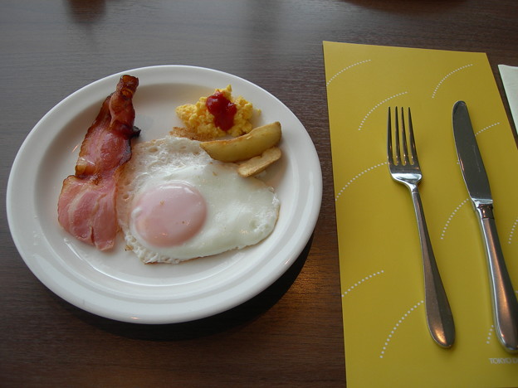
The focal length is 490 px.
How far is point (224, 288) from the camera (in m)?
0.313
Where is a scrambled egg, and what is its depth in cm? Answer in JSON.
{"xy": [207, 119], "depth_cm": 39.3}
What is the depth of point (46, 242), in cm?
32.7
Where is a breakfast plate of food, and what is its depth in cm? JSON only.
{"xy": [163, 195], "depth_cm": 36.1}
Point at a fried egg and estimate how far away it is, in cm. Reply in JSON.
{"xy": [188, 204], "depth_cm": 35.9}
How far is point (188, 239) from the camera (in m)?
0.349
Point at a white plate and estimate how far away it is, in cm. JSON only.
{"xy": [121, 267], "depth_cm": 33.7}
